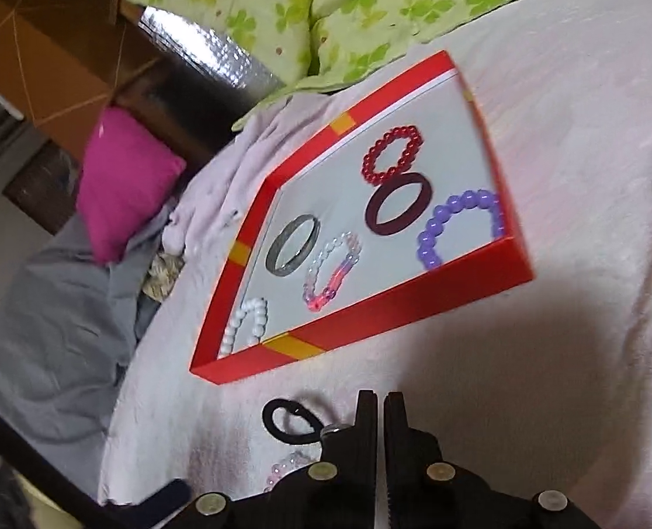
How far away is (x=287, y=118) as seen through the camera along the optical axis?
1.957 ft

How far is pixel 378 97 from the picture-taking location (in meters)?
0.343

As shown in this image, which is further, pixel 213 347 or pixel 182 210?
pixel 182 210

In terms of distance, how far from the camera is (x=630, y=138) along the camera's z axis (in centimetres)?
13.3

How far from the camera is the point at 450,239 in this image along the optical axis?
0.180m

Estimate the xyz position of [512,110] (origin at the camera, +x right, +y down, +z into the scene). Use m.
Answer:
(0.127, -0.115, 0.215)

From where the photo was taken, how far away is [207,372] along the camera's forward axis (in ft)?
0.879

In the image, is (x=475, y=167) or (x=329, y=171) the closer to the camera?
(x=475, y=167)

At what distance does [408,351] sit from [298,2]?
837 millimetres

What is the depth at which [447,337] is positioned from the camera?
0.499 ft

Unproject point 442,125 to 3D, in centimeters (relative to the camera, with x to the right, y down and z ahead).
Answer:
(8.7, -11.1, 25.6)

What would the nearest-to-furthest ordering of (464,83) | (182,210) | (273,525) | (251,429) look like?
1. (273,525)
2. (251,429)
3. (464,83)
4. (182,210)

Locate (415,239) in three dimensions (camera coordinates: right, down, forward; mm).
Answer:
(51, -15, 202)

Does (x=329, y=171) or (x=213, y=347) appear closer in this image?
(x=213, y=347)

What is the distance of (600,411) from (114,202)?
3.338 ft

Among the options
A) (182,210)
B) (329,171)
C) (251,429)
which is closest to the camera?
(251,429)

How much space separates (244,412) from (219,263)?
28.6cm

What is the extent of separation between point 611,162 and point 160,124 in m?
1.055

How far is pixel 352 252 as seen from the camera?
0.790 ft

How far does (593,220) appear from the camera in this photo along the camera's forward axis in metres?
0.129

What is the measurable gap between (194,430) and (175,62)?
3.624 feet

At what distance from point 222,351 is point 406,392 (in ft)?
0.650

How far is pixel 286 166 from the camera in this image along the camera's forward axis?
0.429 meters
